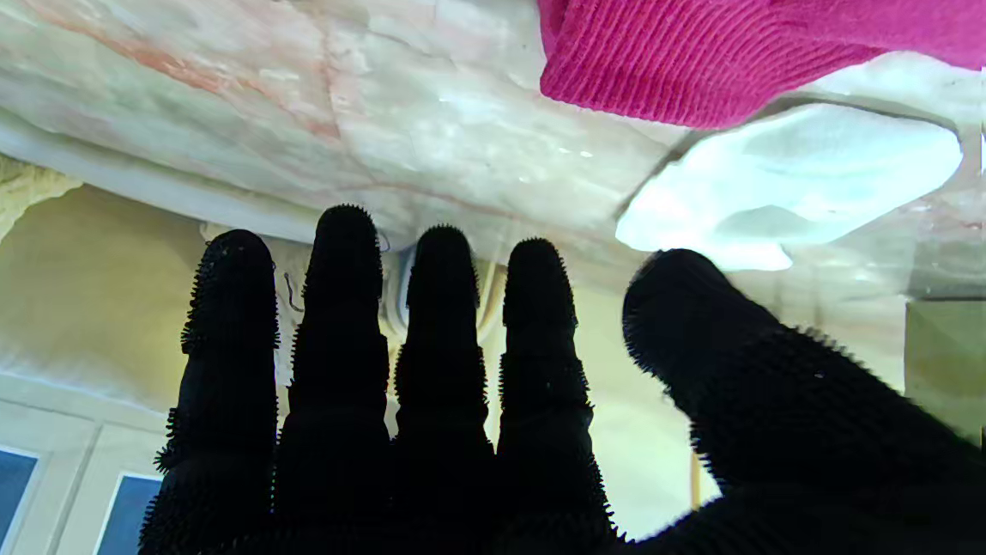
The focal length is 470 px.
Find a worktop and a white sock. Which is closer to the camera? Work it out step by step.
Worktop: pixel (231, 64), depth ≈ 23.2 cm
White sock: pixel (789, 176), depth ≈ 18.3 cm
Depths: 18.3 < 23.2
Closer to the camera: white sock
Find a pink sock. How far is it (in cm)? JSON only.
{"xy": [704, 31], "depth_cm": 10.4}
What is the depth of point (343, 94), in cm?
23.0
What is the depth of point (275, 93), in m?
0.25
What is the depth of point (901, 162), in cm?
15.3
